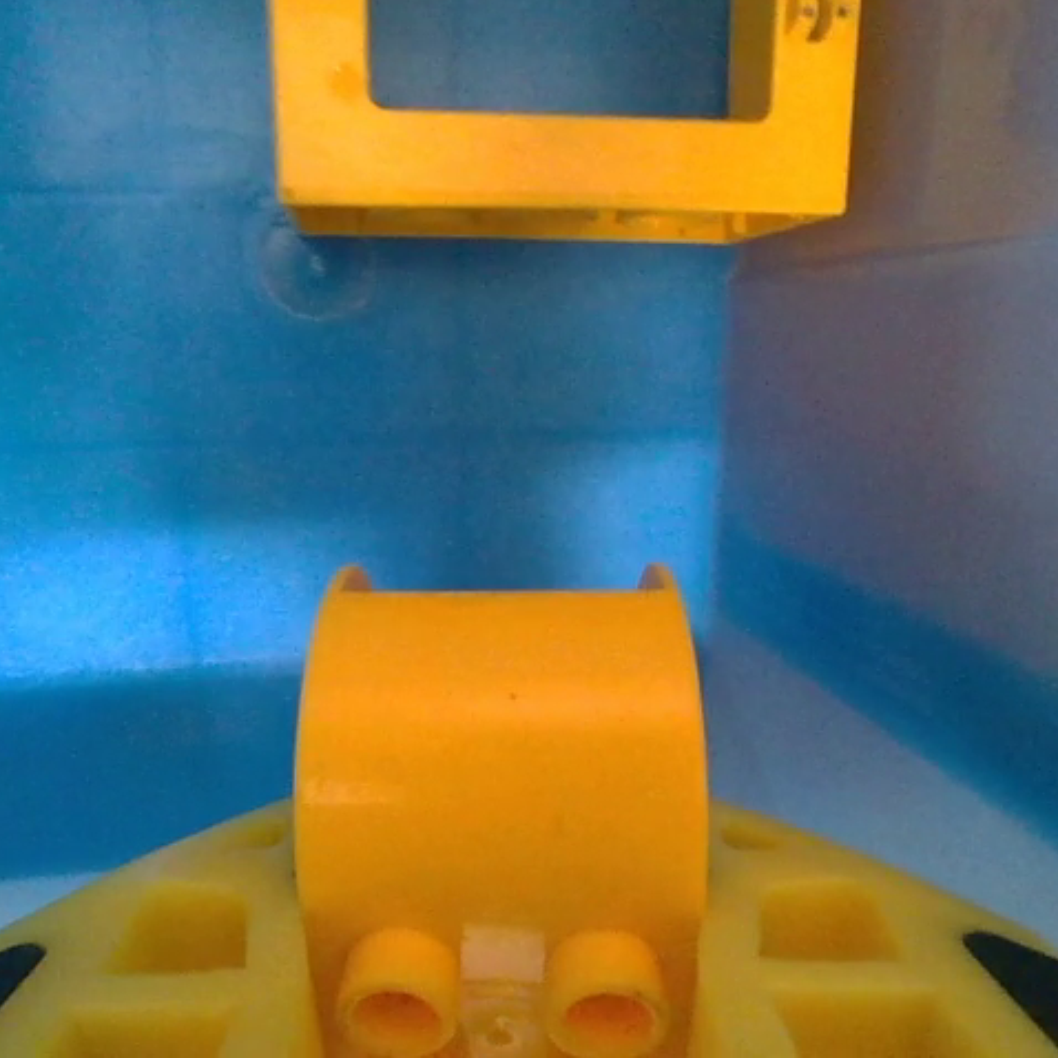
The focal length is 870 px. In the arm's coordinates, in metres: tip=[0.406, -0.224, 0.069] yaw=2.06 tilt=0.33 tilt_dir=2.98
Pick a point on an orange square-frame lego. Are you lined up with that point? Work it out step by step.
Orange square-frame lego: at (554, 120)
Going straight down, the gripper lands at: (502, 843)
Gap right in the image ≈ 0.009 m
Gap up in the image ≈ 0.077 m
Image right, in the arm's axes = (cos(yaw), sin(yaw)) = (cos(2.06), sin(2.06)) = (-0.470, 0.883)
Image up, in the arm's axes = (-sin(yaw), cos(yaw)) = (-0.883, -0.470)
Move = gap right × image right + gap up × image up = 0.009 × (-0.470, 0.883) + 0.077 × (-0.883, -0.470) = (-0.072, -0.028) m
Target = tip + move = (0.406, -0.224) + (-0.072, -0.028) = (0.334, -0.252) m
Length of the move = √((-0.072)² + (-0.028)²) = 0.077 m
Lined up (within 0.02 m)? 0.077 ≥ 0.02, so no
